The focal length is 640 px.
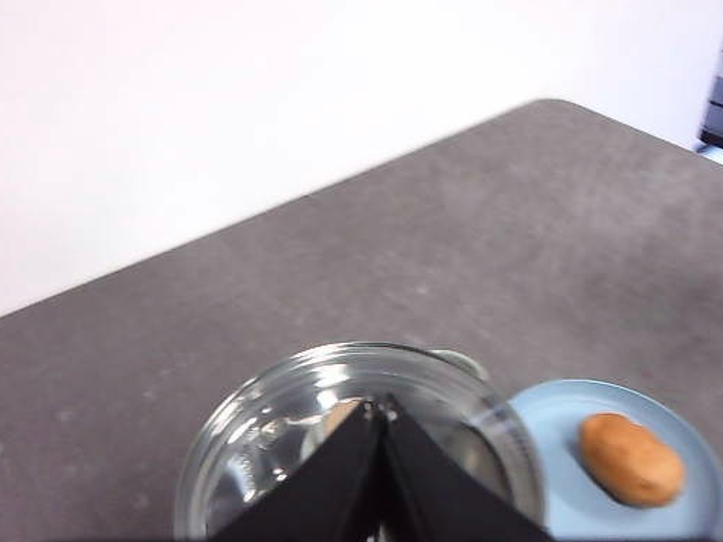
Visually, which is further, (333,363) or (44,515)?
(44,515)

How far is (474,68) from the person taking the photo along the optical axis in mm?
1077

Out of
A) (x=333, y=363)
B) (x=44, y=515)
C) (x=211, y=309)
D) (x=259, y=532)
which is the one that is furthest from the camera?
(x=211, y=309)

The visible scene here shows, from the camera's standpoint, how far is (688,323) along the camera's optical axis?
72.8 centimetres

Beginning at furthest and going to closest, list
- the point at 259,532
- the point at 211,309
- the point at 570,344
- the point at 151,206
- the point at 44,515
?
the point at 151,206
the point at 211,309
the point at 570,344
the point at 44,515
the point at 259,532

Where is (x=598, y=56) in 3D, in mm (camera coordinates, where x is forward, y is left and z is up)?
(1284, -470, 426)

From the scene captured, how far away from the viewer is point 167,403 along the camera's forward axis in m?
0.66

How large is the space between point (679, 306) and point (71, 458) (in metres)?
0.67

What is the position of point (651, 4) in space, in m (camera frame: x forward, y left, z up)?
(1.311, -0.586, 0.539)

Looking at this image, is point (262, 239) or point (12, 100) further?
point (262, 239)

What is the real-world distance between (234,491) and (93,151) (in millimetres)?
474

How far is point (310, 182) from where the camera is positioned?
97.9 cm

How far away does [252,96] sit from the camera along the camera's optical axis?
842 mm

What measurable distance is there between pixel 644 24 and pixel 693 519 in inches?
43.97

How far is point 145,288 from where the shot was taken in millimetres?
809

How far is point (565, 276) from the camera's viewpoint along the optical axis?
80.1 cm

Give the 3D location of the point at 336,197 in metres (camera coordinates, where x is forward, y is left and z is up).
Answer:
(0.964, 0.037, 0.110)

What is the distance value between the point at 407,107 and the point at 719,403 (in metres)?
0.62

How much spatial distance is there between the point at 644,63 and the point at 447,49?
627 millimetres

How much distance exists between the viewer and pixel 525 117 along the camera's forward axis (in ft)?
3.77

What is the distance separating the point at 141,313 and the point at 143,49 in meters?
0.30

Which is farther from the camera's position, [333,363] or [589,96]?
[589,96]

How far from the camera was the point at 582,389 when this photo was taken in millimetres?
638
